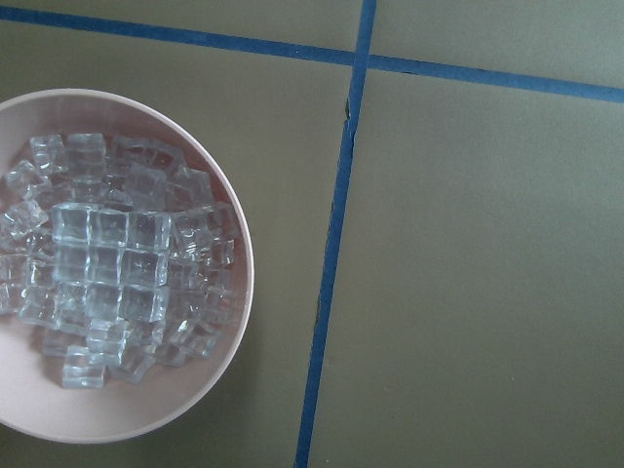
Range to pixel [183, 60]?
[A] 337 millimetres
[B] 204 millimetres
[A] 337 millimetres
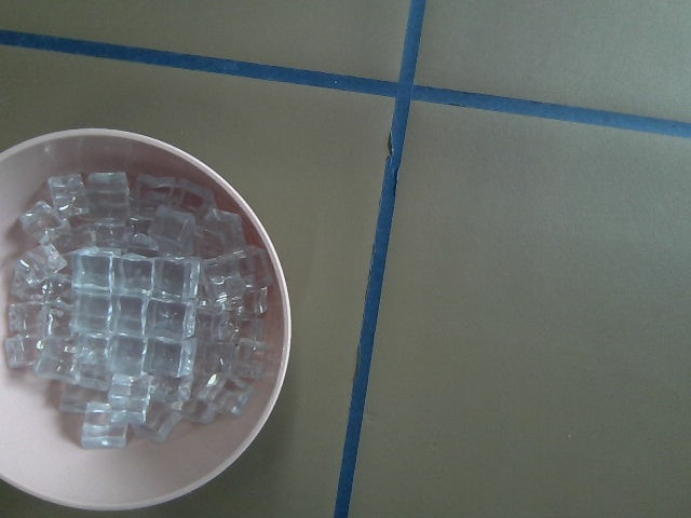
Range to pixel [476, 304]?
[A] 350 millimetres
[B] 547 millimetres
[A] 350 millimetres
